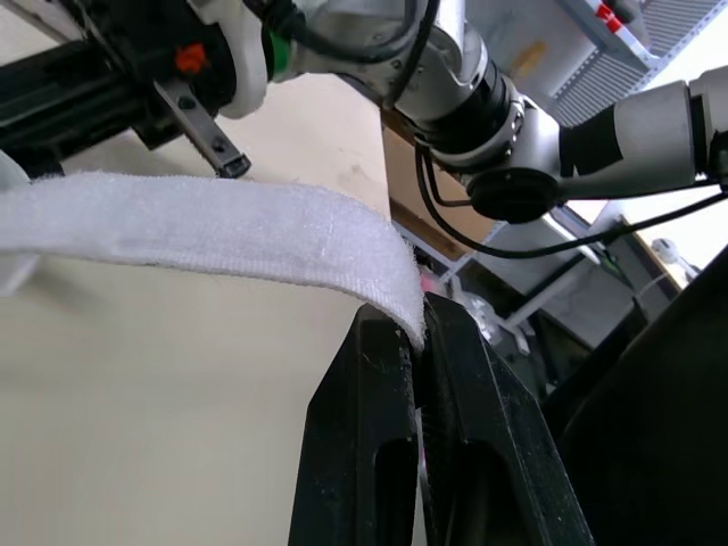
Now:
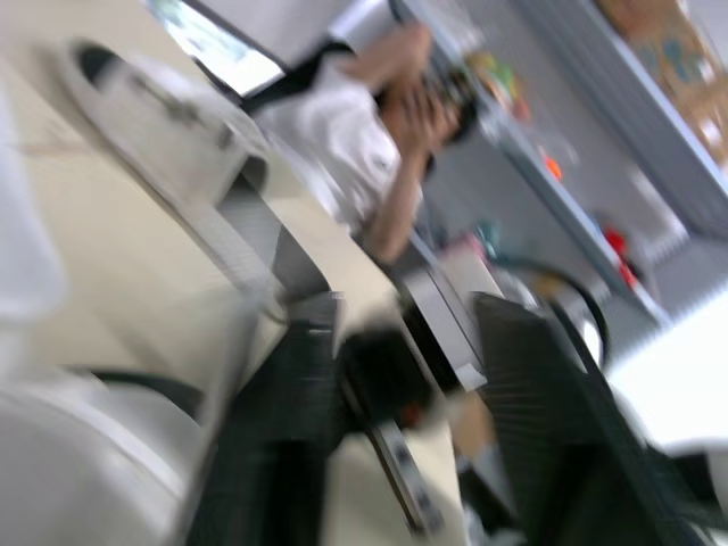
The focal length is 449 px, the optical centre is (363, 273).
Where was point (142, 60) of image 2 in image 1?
out of view
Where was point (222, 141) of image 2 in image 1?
out of view
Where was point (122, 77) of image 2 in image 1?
out of view
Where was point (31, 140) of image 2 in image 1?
out of view
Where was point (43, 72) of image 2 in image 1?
out of view
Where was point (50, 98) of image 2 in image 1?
out of view
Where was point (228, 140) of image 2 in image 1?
out of view
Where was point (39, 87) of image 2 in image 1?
out of view
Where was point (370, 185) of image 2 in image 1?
out of view
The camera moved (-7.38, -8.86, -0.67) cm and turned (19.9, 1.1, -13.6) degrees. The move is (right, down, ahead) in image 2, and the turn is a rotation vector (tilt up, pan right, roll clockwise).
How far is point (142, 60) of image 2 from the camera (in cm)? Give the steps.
Match in image 1: out of view, so can't triangulate
Estimated depth: about 29.9 cm
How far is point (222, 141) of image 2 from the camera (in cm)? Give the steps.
Match in image 1: out of view, so can't triangulate
Estimated depth: about 29.7 cm
